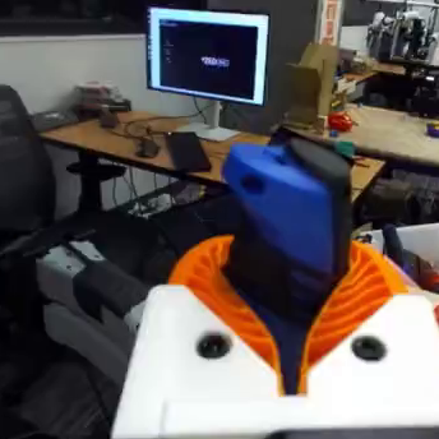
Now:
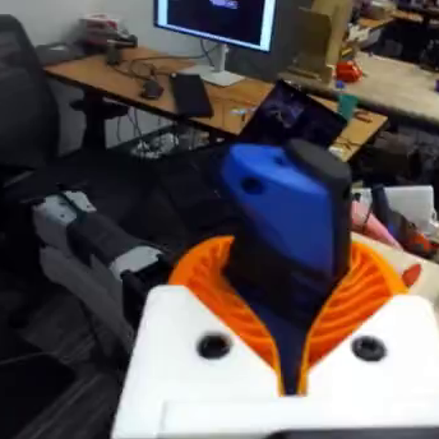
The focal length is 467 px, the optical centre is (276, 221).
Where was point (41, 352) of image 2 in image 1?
[38, 430]
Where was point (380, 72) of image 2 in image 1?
[371, 120]
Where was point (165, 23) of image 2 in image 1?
[158, 85]
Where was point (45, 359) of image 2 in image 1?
[43, 437]
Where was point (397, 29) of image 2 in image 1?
[380, 84]
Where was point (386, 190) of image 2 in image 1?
[396, 230]
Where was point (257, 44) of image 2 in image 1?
[250, 98]
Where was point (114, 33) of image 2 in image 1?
[108, 98]
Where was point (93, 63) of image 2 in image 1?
[88, 127]
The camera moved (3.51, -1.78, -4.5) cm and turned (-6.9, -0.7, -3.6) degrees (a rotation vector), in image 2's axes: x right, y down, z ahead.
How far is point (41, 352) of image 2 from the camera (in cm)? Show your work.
Match in image 1: (38, 430)
Lens distortion: small
Corrected for the turn = (38, 430) rotated by (6.9, 0.7, 3.6) degrees = (45, 351)
Parallax in x = 45 - 41 = 4 px, too small to triangulate
Depth by eye ≈ 165.2 cm
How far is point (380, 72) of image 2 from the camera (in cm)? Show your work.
Match in image 1: (371, 120)
Lens distortion: small
Corrected for the turn = (371, 120) rotated by (6.9, 0.7, 3.6) degrees = (388, 66)
Parallax in x = 388 - 380 = 8 px, too small to triangulate
Depth by eye ≈ 261.3 cm
